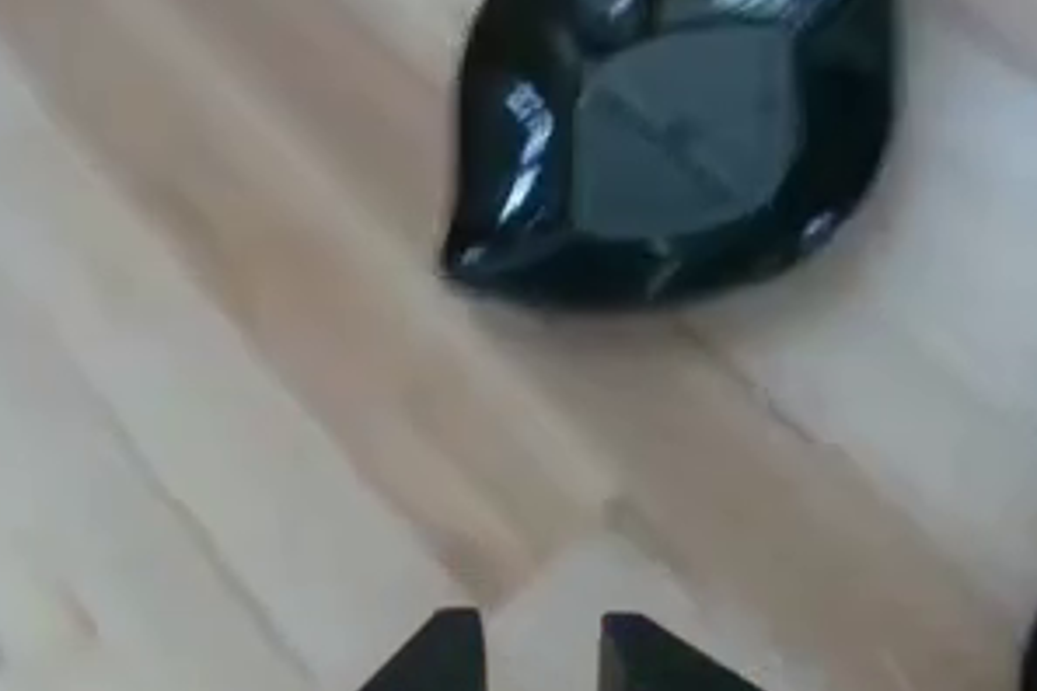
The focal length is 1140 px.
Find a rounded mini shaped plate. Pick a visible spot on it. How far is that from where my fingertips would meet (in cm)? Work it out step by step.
Where the fingertips would meet: at (544, 656), depth ≈ 10.9 cm
Rounded mini shaped plate: at (679, 85), depth ≈ 22.3 cm
Forward = object depth - fingertip depth = 22.3 - 10.9 = 11.4 cm
Right of the fingertips ≈ 3.8 cm
Down from the fingertips ≈ -9.3 cm
Straight-line distance = √(forward² + right² + down²) = √(11.4² + 3.8² + (-9.3)²) = 15.2 cm
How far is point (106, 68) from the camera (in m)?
0.318
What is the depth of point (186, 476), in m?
0.301
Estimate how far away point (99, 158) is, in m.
0.317
